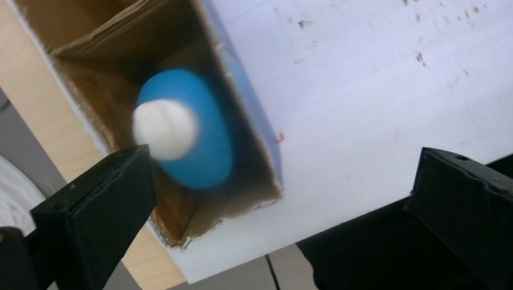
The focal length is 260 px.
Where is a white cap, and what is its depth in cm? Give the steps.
Pixel: (165, 128)
Edges: (133, 129), (197, 129)
Apparent size = 197 − 133 = 64 px
Real size ≈ 3.2 cm
Depth = focal length × real size / apparent size = 260 × 3.2 / 64 = 13.0 cm
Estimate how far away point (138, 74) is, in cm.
25.9
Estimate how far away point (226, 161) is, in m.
0.178
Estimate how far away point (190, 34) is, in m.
0.271
